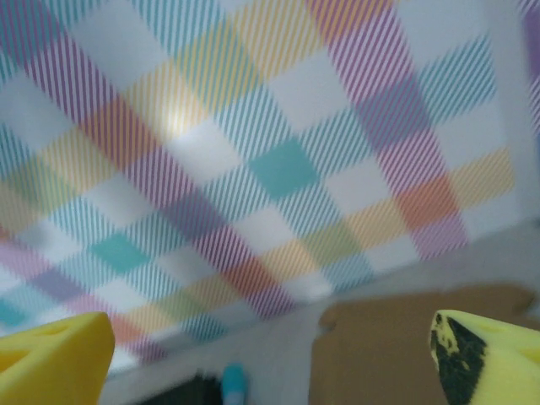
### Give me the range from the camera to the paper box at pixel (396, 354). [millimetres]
517 millimetres.

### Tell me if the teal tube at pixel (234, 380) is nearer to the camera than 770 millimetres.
Yes.

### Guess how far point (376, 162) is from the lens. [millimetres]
506 millimetres.

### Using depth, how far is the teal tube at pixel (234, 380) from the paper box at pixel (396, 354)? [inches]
11 inches.

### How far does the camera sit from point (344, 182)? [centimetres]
53 centimetres.

